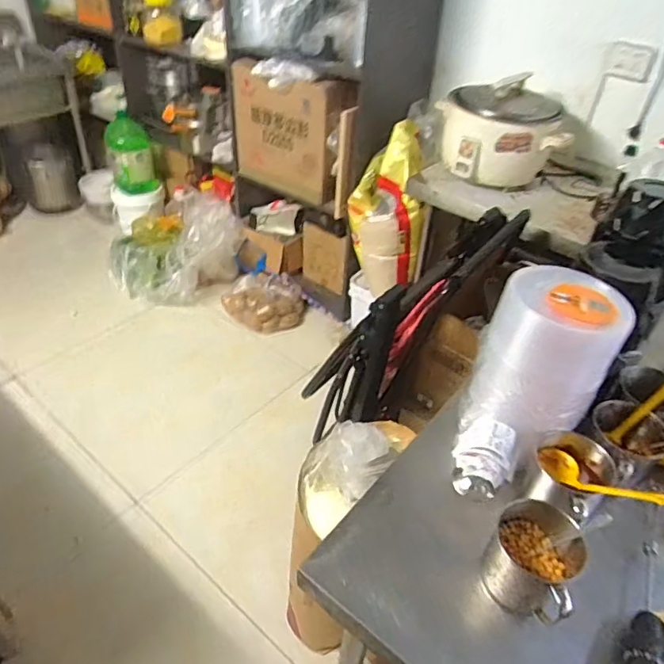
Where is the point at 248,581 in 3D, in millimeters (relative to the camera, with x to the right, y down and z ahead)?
(-223, 664, 1409)

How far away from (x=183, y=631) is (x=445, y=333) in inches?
39.36

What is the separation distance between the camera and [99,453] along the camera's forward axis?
5.829ft

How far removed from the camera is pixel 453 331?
4.342 ft

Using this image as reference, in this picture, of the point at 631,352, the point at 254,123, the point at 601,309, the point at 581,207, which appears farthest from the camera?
the point at 254,123

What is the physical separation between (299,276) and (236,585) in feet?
4.45

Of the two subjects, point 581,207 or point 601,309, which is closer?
point 601,309

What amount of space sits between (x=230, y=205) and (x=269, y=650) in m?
1.83

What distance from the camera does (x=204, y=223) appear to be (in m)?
2.27

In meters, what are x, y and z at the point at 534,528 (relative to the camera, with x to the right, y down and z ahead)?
(0.277, 0.269, 0.724)

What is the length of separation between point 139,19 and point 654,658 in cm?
276.4

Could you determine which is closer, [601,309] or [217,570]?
[601,309]

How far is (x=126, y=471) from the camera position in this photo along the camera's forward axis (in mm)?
1727

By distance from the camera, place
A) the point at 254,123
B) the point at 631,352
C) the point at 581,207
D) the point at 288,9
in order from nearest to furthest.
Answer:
the point at 631,352
the point at 581,207
the point at 288,9
the point at 254,123

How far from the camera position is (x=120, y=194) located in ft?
8.65

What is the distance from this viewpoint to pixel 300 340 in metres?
2.25

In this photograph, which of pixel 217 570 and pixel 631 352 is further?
pixel 217 570

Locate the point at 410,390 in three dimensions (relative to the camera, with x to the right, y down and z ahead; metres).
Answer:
(0.226, 0.167, 1.516)

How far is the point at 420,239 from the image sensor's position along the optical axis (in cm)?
189.3

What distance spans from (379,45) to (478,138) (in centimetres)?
45.6

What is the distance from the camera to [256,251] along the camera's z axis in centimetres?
238.1

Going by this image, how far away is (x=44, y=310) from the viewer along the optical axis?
2.34 metres

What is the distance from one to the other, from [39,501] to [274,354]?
97.6cm
